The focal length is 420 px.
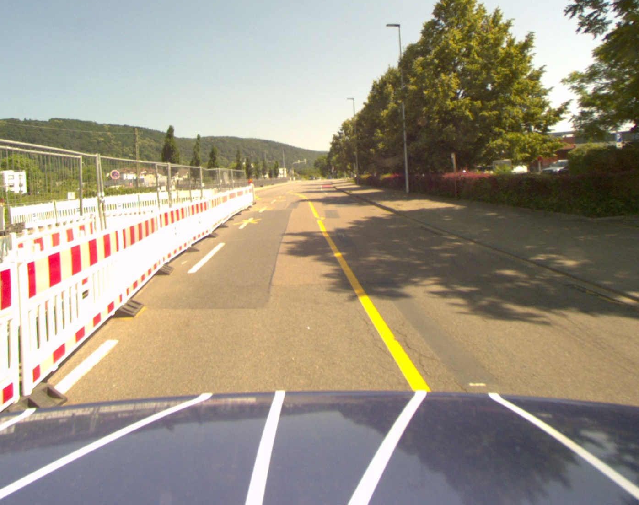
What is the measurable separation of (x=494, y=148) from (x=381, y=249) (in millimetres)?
14055

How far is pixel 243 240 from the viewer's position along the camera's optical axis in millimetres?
11118

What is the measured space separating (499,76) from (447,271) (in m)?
16.9

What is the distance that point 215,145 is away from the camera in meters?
45.8

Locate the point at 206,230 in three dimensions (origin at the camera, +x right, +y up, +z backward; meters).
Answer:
(-3.03, 0.58, -10.80)

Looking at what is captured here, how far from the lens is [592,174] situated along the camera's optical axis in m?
11.3

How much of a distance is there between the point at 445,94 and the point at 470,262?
46.6 ft

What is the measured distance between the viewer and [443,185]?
19996mm

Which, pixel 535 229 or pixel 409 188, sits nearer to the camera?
pixel 535 229

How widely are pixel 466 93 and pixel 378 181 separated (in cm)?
1313

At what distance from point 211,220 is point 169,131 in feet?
78.2

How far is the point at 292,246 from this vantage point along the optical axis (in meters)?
9.95

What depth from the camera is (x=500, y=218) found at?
13126 millimetres

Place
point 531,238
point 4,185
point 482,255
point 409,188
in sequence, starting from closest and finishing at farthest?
point 4,185, point 482,255, point 531,238, point 409,188

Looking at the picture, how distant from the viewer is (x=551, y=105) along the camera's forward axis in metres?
23.1

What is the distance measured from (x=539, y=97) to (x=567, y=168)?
5369 millimetres

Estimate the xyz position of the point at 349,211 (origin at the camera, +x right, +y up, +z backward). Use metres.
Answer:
(1.21, 1.82, -18.18)

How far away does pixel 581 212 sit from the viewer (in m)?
11.2

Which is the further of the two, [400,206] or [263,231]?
[400,206]

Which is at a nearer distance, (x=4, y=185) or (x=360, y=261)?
(x=4, y=185)

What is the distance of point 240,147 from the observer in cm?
5927

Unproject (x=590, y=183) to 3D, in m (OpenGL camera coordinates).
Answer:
(6.59, 1.75, -10.78)

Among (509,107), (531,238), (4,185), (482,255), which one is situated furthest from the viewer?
(509,107)
